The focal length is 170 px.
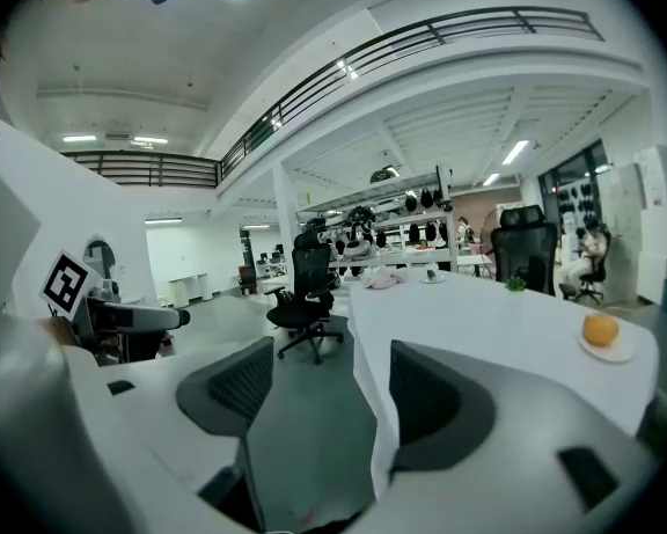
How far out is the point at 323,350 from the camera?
1587 mm

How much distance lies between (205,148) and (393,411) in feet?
22.730

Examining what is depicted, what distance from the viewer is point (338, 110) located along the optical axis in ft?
5.141

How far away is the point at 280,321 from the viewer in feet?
4.518

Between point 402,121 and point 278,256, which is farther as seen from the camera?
point 278,256

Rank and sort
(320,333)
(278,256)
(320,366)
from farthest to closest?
(278,256)
(320,333)
(320,366)

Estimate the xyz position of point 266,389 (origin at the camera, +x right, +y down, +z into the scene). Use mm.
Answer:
(-35, 66, 80)

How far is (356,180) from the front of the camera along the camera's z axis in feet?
13.105

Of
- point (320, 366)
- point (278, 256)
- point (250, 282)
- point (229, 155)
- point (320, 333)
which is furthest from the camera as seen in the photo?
point (278, 256)

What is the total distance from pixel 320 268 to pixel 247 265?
13.062ft

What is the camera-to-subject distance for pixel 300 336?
164.4 cm

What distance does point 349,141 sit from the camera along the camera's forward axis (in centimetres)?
232.5

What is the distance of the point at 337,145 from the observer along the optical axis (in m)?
2.354

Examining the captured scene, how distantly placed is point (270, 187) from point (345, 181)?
1.850 meters

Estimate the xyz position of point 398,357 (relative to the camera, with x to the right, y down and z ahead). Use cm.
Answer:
(3.3, 4.6, 8.1)

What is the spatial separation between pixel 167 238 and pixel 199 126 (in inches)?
126.37

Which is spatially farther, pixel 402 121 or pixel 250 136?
pixel 250 136

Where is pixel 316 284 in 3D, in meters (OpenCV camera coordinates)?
(-0.161, 0.168, 1.669)

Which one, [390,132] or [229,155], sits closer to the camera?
[390,132]

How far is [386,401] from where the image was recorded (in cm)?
26.1

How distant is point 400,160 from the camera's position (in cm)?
279.0

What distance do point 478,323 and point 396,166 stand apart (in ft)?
12.431

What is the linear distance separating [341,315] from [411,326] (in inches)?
75.07
